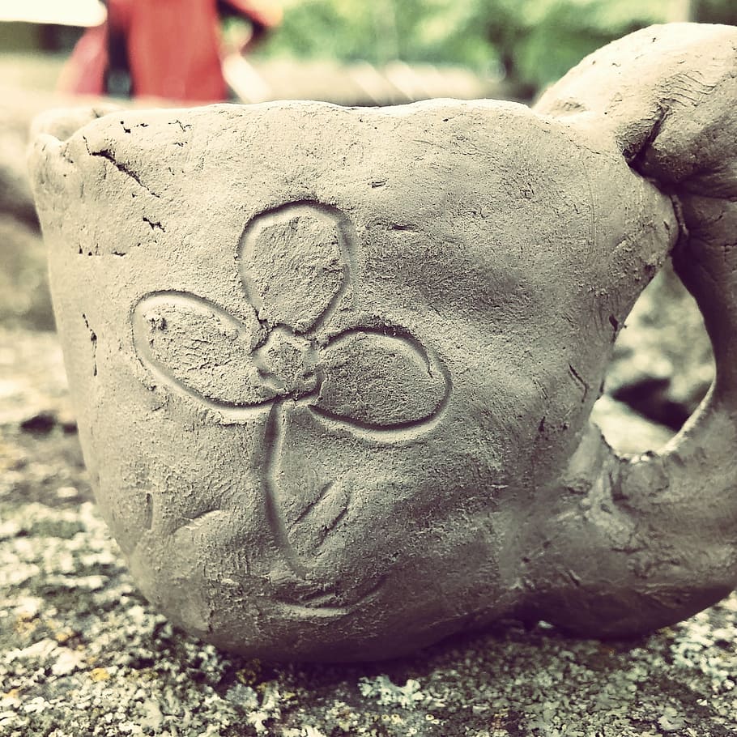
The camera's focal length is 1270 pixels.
What would a ruler say the carved stem line at column 271, row 487 is, lengthwise in m?
About 0.02 meters.

How long does the flower petal at column 199, row 350 measure from end to end in m?
About 0.02 meters.

How much is the distance from the crack in clay at column 119, row 166 to the flower petal at column 199, row 350 in m?
About 0.03 meters.

What depth does the camera see the flower petal at column 199, row 350 at in m?
About 0.16 meters.

